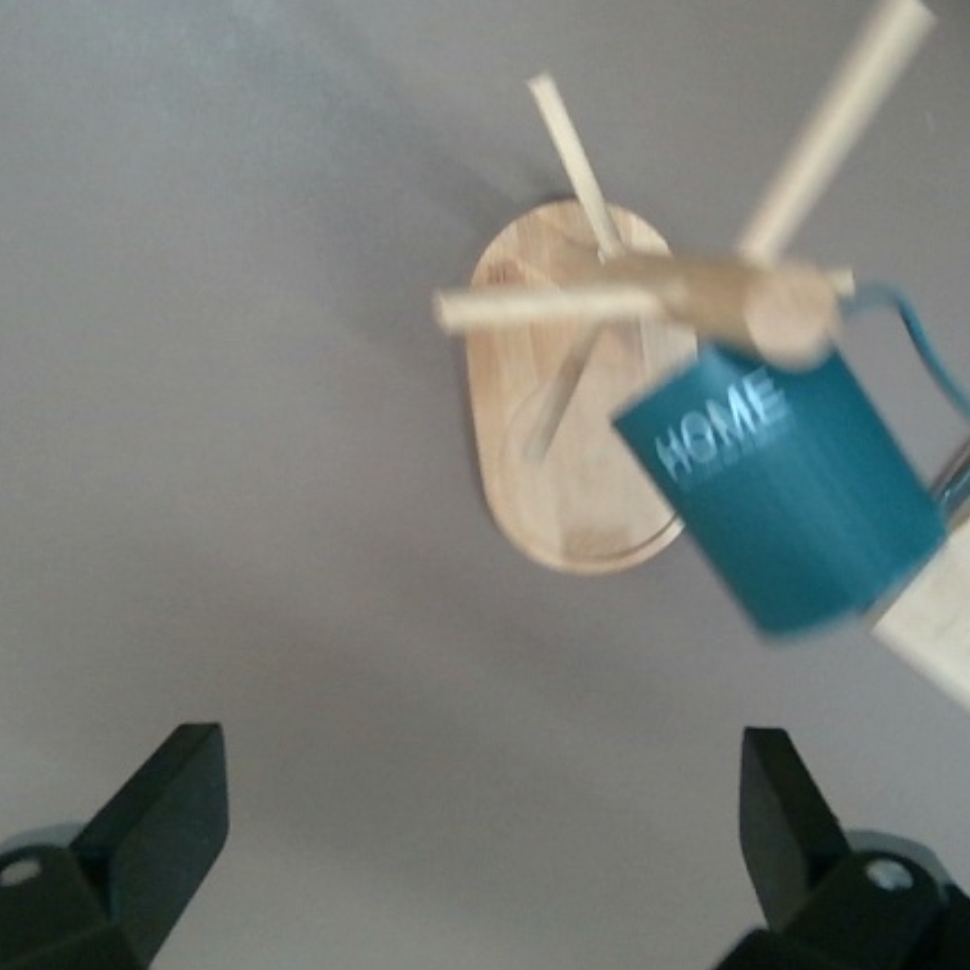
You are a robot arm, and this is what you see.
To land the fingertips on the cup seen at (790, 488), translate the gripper 8.9 cm right, 4.0 cm up and 11.1 cm forward.
